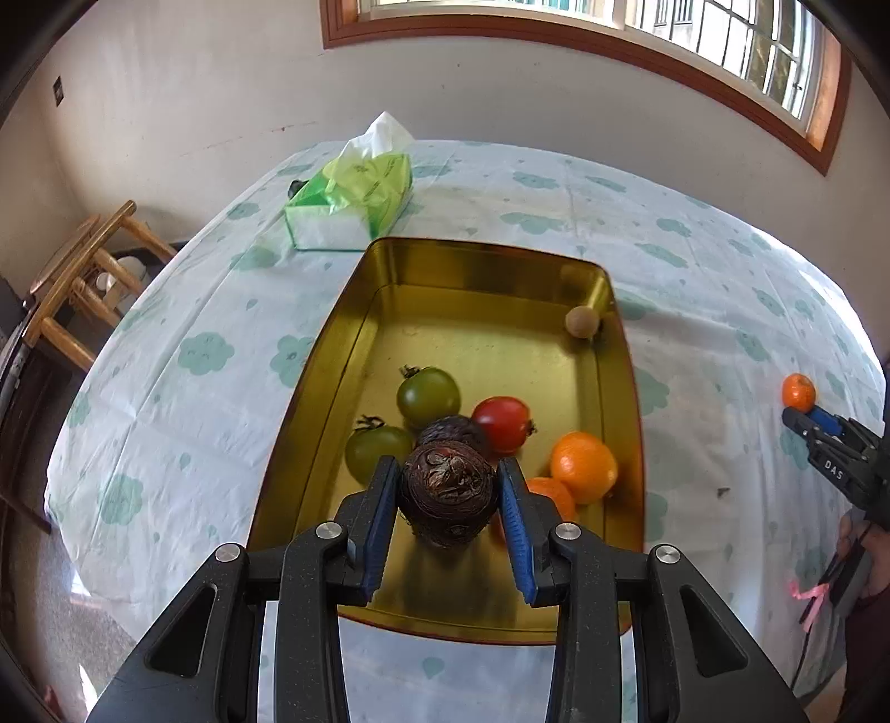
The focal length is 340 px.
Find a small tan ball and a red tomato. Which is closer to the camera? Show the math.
Small tan ball: at (582, 321), depth ≈ 23.3 cm
Red tomato: at (502, 422), depth ≈ 18.1 cm
Comparison: 18.1 < 23.3
Closer to the camera: red tomato
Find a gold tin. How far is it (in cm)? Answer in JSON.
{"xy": [333, 356], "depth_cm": 20.7}
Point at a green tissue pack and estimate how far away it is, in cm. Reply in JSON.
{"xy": [356, 194], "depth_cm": 27.3}
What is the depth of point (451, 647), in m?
0.137
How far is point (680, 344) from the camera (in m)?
0.249
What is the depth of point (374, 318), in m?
0.255
